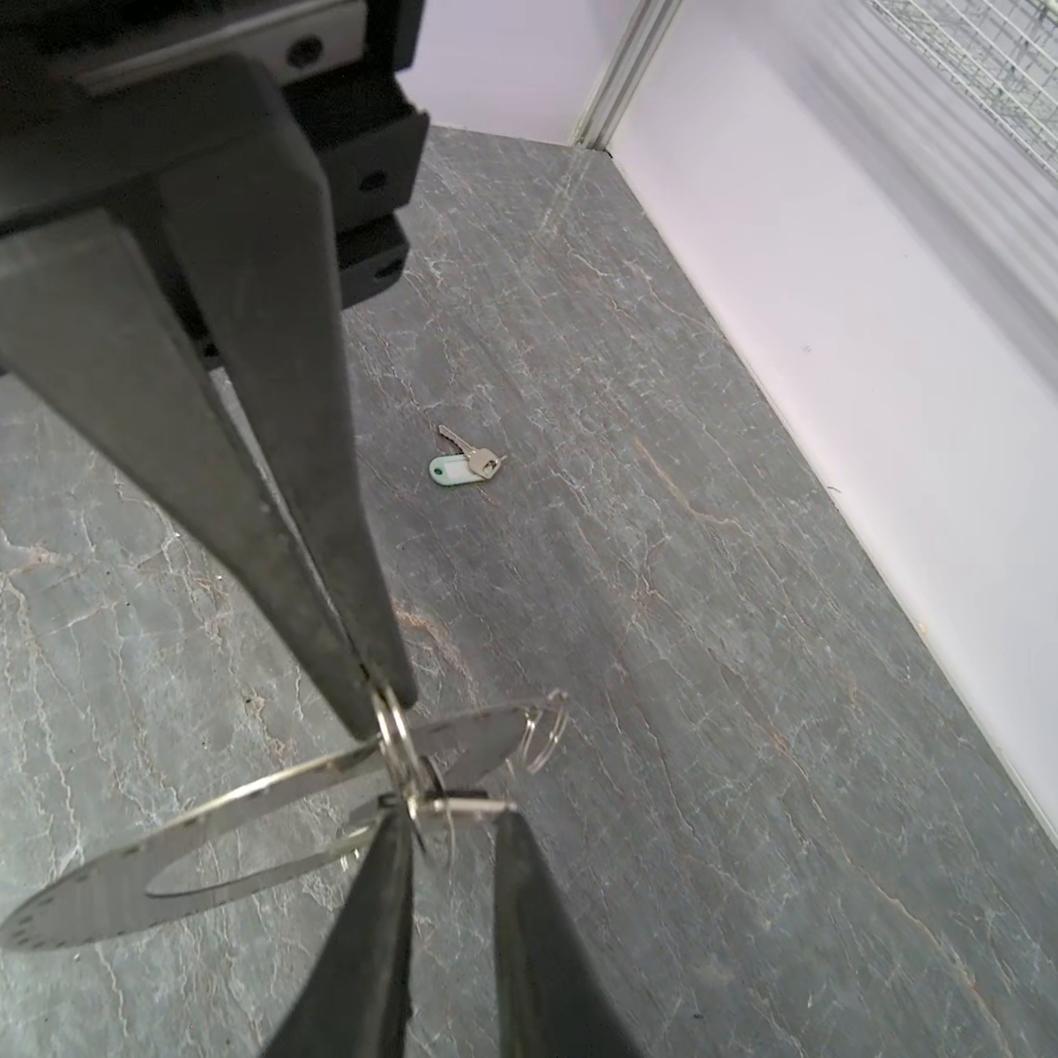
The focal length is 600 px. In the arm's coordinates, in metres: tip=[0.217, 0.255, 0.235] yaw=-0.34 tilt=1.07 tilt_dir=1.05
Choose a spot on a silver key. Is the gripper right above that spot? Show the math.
Silver key: at (466, 805)
Spot straight below the gripper: (287, 894)
Offset right in the image ≈ 0.005 m
Offset up in the image ≈ 0.006 m
Image right, in the arm's axes = (cos(yaw), sin(yaw)) = (cos(-0.34), sin(-0.34)) = (0.943, -0.333)
Image up, in the arm's axes = (-sin(yaw), cos(yaw)) = (0.333, 0.943)
Move = offset right · image right + offset up · image up = 0.005 · (0.943, -0.333) + 0.006 · (0.333, 0.943) = (0.007, 0.004) m
Goal = tip + move = (0.217, 0.255) + (0.007, 0.004) = (0.224, 0.259) m
Distance to move = √(0.007² + 0.004²) = 0.008 m
Lined up (within 0.02 m)? 0.008 < 0.02, so yes
